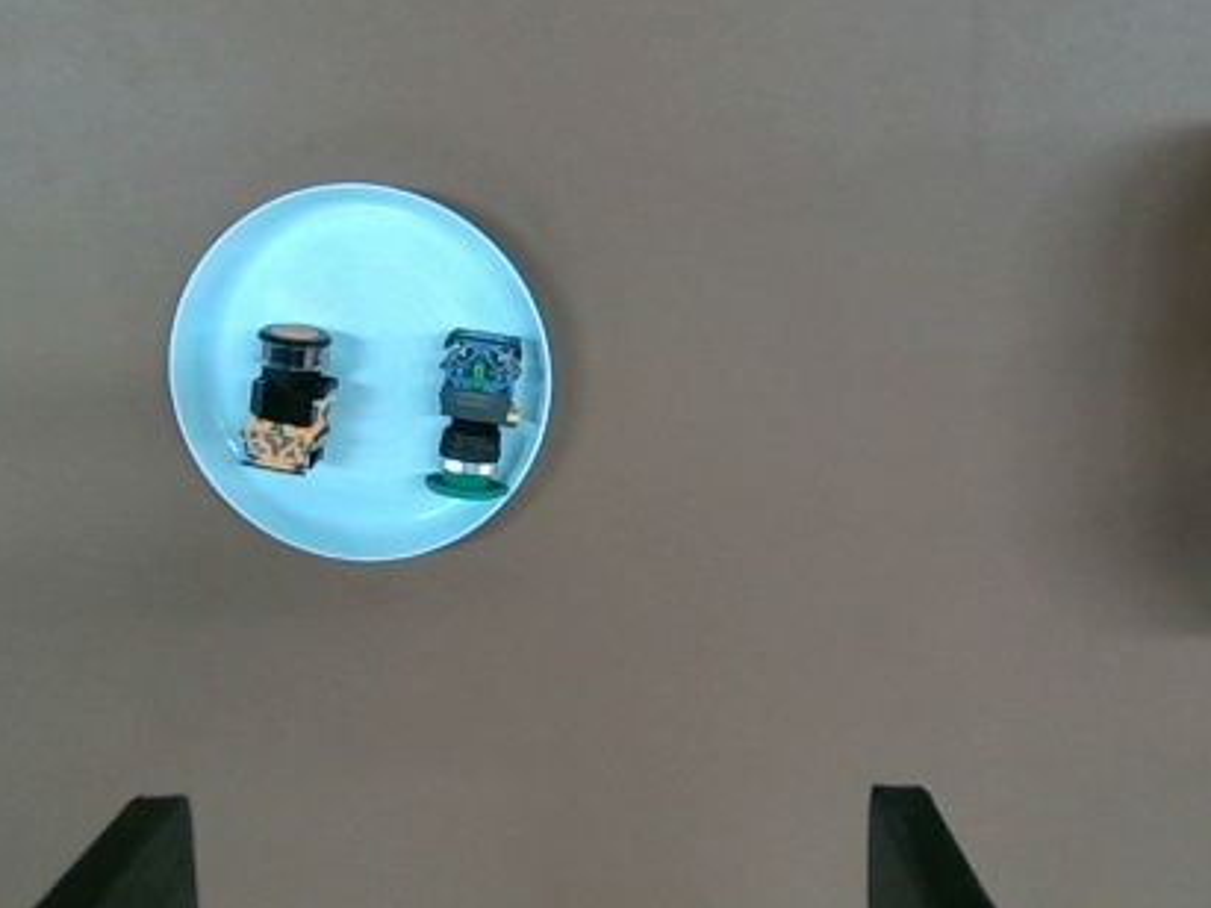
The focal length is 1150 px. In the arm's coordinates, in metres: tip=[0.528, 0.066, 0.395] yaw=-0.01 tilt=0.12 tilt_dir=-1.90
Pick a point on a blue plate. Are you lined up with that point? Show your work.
Blue plate: at (369, 252)
Spot straight below the gripper: (620, 341)
Gap right in the picture ≈ -0.120 m
Gap up in the picture ≈ 0.047 m
Picture right, in the arm's axes = (cos(yaw), sin(yaw)) = (cos(-0.01), sin(-0.01)) = (1.000, -0.010)
Picture up, in the arm's axes = (-sin(yaw), cos(yaw)) = (0.010, 1.000)
Move = gap right · picture right + gap up · picture up = -0.120 · (1.000, -0.010) + 0.047 · (0.010, 1.000) = (-0.120, 0.048) m
Goal = tip + move = (0.528, 0.066) + (-0.120, 0.048) = (0.408, 0.114) m
Distance to move = √((-0.120)² + 0.048²) = 0.129 m
Lined up (within 0.02 m)? 0.129 ≥ 0.02, so no
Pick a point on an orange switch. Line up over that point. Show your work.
Orange switch: at (284, 402)
Spot straight below the gripper: (620, 341)
Gap right in the picture ≈ -0.159 m
Gap up in the picture ≈ -0.022 m
Picture right, in the arm's axes = (cos(yaw), sin(yaw)) = (cos(-0.01), sin(-0.01)) = (1.000, -0.010)
Picture up, in the arm's axes = (-sin(yaw), cos(yaw)) = (0.010, 1.000)
Move = gap right · picture right + gap up · picture up = -0.159 · (1.000, -0.010) + (-0.022) · (0.010, 1.000) = (-0.159, -0.020) m
Goal = tip + move = (0.528, 0.066) + (-0.159, -0.020) = (0.369, 0.046) m
Distance to move = √((-0.159)² + (-0.020)²) = 0.160 m
Lined up before the move (within 0.02 m)? 0.160 ≥ 0.02, so no
